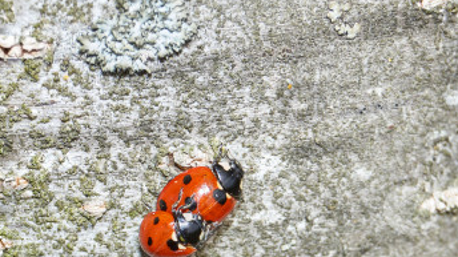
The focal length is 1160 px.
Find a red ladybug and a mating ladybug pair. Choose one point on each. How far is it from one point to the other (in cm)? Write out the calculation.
Red ladybug: at (204, 191), depth ≈ 9.3 cm
Mating ladybug pair: at (191, 209), depth ≈ 9.0 cm
Difference in the image plane ≈ 0.2 cm
Depth difference = 9.3 − 9.0 = 0.3 cm
Total distance = √(difference in the image plane² + depth difference²) = √(0.2² + 0.3²) = 0.4 cm
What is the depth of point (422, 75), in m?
0.101
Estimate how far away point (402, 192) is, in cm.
10.3
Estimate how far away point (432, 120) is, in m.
0.102
